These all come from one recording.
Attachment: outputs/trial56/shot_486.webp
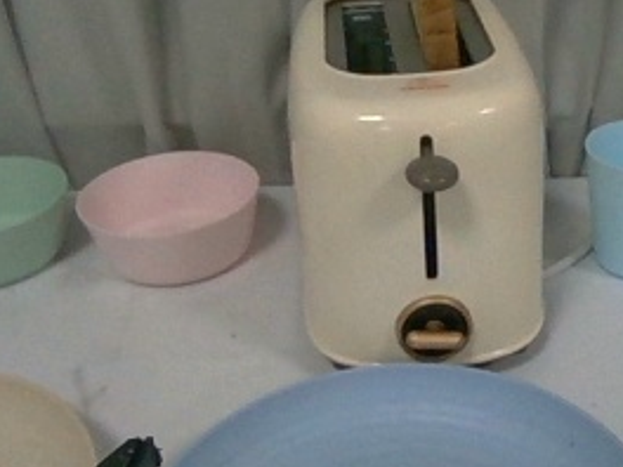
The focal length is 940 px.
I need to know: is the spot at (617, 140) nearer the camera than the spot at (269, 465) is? Nope.
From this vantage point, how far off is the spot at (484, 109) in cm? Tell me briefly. Depth: 44.4 centimetres.
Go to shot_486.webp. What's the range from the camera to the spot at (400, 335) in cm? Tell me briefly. Approximately 49.3 centimetres.
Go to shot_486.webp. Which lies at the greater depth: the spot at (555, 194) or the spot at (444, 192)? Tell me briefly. The spot at (555, 194).
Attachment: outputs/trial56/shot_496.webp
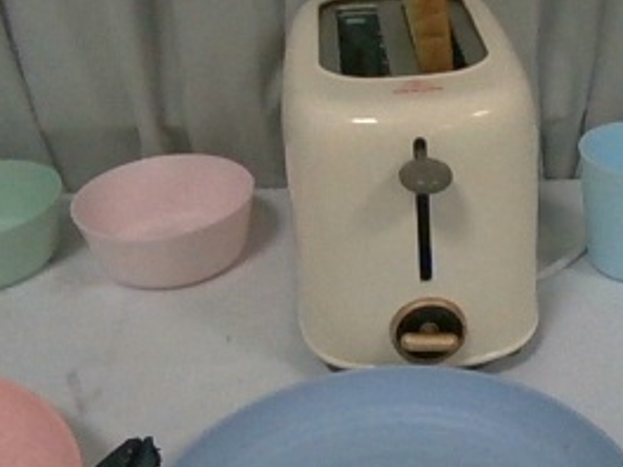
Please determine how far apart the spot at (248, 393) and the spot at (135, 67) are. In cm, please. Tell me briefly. Estimated: 26.2 centimetres.
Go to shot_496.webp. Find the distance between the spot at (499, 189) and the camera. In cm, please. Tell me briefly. 46.1 centimetres, roughly.
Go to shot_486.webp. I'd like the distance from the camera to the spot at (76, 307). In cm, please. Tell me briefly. Close to 62.1 centimetres.
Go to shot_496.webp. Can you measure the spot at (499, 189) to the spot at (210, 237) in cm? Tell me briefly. ~22.3 centimetres
